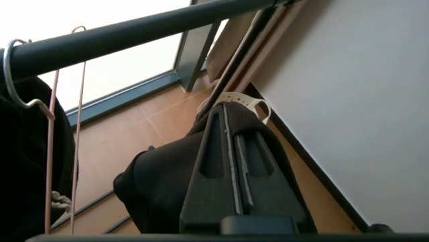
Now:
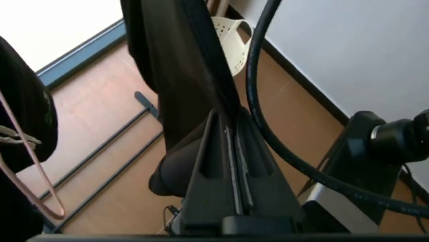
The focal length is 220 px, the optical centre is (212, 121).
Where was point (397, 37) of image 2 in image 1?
[402, 142]
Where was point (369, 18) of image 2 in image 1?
[376, 120]
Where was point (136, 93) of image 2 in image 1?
[150, 147]
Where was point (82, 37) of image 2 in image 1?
[114, 87]
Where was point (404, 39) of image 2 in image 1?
[408, 145]
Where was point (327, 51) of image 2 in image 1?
[335, 139]
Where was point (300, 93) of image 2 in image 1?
[306, 172]
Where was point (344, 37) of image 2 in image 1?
[352, 130]
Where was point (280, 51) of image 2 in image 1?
[290, 130]
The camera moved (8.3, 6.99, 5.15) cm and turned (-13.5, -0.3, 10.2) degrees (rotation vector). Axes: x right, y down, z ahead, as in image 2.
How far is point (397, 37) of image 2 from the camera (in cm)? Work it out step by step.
Match in image 1: (402, 142)
Lens distortion: small
Without the rotation = (402, 142) rotated by (13.5, 0.3, -10.2) degrees = (405, 55)
Parallax in y = 55 - 37 = 18 px
Pixels from centre = 55 - 121 = -66 px
Depth = (focal length × move down - pixels from centre × move ahead) / parallax = (220 × 6.99 - (-66) × 5.15) / 18 = (1537.8 - (-339.9)) / 18 = 1877.7 / 18 = 104.3 cm
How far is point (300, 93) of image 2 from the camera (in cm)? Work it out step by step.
Match in image 1: (306, 172)
Lens distortion: small
Without the rotation = (306, 172) rotated by (13.5, 0.3, -10.2) degrees = (309, 102)
Parallax in x = 309 - 300 = 9 px, too small to triangulate
Depth ≈ 159.5 cm
